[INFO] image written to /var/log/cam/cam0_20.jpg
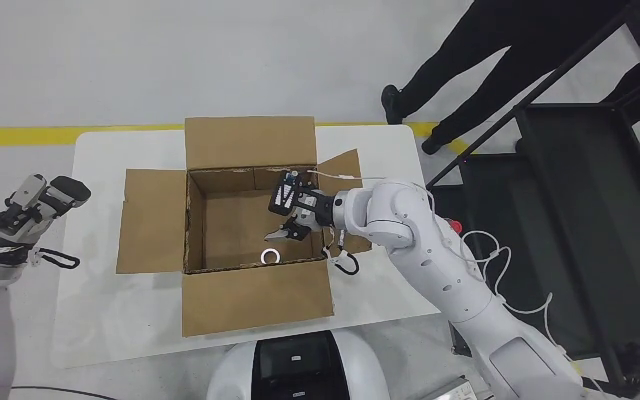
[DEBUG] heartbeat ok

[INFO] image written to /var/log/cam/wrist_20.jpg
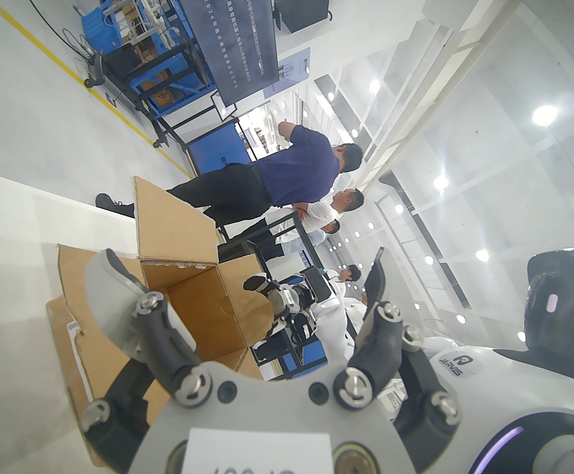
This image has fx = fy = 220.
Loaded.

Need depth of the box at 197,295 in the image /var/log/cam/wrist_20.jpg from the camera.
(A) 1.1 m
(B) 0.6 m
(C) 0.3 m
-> B
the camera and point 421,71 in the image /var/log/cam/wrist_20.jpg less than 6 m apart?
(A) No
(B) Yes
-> B
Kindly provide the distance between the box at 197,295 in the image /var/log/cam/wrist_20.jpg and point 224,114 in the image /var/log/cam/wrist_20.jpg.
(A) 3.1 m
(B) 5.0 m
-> A
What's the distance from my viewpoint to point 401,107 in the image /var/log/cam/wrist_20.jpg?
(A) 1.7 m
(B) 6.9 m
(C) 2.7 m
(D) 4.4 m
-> D
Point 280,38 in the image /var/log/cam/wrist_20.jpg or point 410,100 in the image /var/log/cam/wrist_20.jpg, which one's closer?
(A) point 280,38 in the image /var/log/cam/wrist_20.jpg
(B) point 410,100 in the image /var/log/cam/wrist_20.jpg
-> A
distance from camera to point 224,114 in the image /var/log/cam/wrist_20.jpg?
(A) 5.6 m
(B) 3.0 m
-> B
